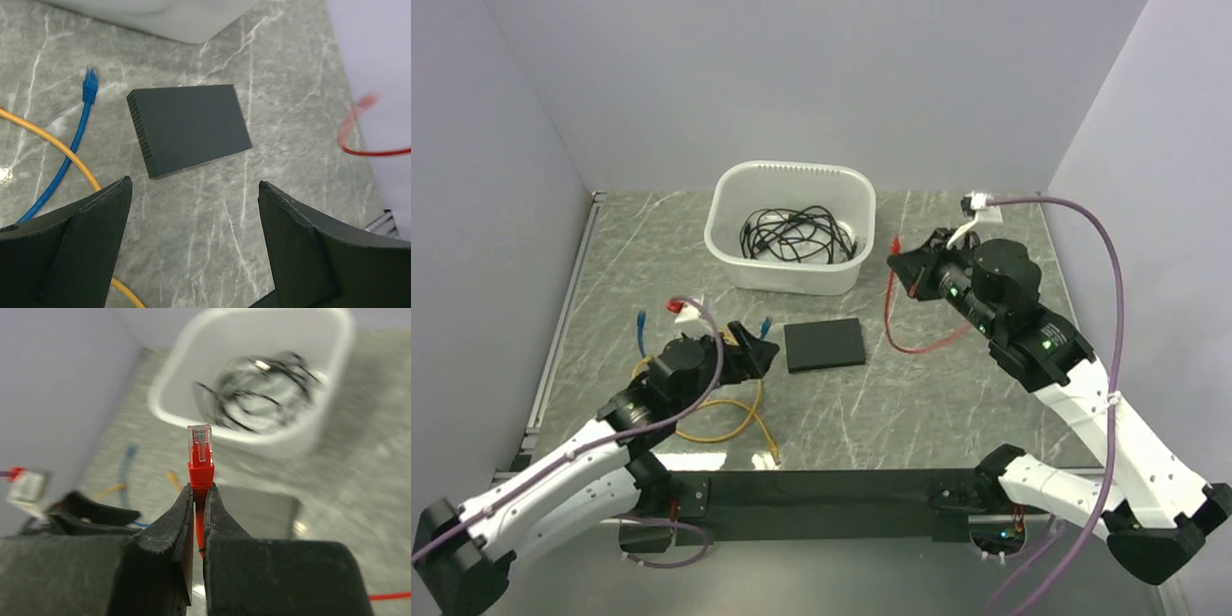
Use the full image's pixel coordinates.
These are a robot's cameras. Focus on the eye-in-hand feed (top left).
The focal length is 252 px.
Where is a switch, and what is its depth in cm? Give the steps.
Pixel: (190, 127)
Opposite edges: (177, 87), (201, 163)
Size in pixels = sqrt((201 - 177)^2 + (163 - 87)^2) = 80 px
Actual size: about 9.8 cm
Depth = focal length * actual size / size in pixels = 252 * 9.8 / 80 = 30.9 cm
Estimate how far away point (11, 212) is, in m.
0.213
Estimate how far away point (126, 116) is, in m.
0.291
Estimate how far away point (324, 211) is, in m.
0.489
